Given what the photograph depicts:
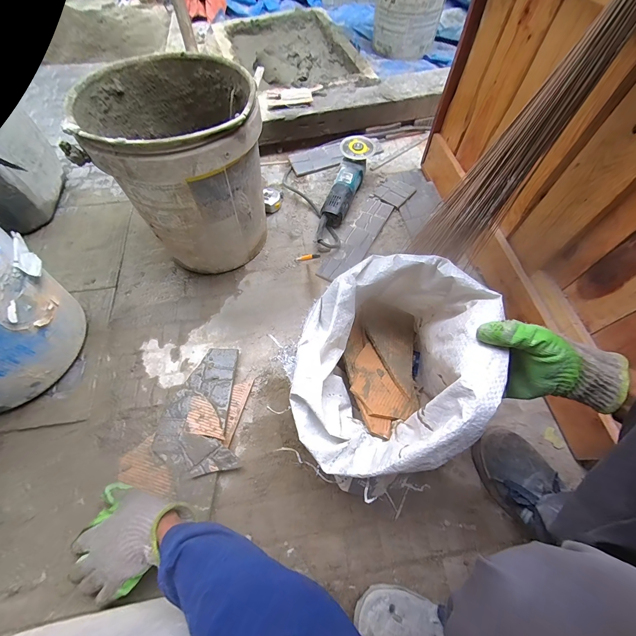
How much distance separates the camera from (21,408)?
1.824 feet

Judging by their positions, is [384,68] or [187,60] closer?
[187,60]

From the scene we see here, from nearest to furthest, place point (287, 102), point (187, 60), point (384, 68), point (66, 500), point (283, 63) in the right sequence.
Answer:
point (66, 500) < point (187, 60) < point (287, 102) < point (283, 63) < point (384, 68)

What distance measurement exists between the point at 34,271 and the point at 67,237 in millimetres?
349

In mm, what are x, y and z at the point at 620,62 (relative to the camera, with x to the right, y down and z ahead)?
(394, -332, 390)

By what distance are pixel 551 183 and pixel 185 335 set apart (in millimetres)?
757

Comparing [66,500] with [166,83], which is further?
[166,83]

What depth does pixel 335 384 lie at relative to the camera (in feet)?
1.56

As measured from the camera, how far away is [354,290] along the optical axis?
42.2 centimetres

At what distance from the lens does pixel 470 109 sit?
0.69 metres

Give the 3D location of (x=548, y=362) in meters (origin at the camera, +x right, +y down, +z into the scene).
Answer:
(0.250, 0.048, 0.325)

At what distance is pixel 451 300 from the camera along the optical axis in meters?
0.42

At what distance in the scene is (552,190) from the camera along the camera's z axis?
1.739 ft

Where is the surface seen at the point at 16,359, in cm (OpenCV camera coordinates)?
(-48.3, 6.6, 48.1)

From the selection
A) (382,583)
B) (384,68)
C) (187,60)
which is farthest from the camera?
(384,68)

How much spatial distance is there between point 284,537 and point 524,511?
0.37 meters

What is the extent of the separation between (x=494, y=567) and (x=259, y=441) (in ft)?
1.43

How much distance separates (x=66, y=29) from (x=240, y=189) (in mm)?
1413

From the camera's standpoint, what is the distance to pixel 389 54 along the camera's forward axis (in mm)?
1268

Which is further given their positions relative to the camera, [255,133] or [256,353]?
[256,353]

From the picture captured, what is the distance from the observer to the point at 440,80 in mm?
963

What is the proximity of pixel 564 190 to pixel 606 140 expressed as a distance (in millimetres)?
88

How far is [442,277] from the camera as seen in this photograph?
0.40 metres
